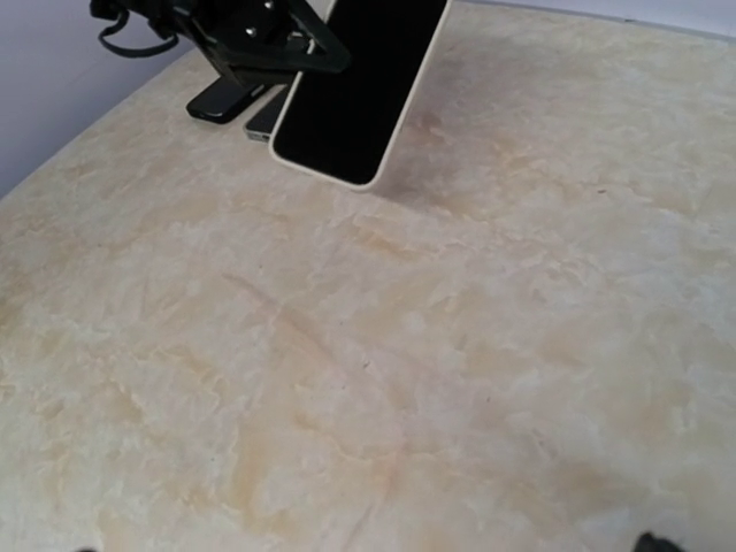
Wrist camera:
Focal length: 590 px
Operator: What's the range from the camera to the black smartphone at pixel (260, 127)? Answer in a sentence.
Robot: Measured from the camera, the black smartphone at pixel (260, 127) is 52.8 cm away.
